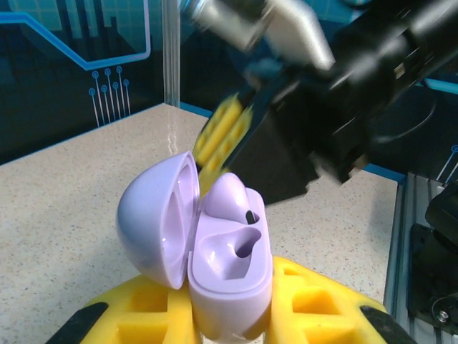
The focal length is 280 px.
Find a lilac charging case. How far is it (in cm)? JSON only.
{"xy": [172, 233], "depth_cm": 6.7}
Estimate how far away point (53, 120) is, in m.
0.64
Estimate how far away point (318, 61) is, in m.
0.14
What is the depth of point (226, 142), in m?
0.16
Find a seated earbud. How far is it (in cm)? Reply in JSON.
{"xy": [226, 200], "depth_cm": 7.8}
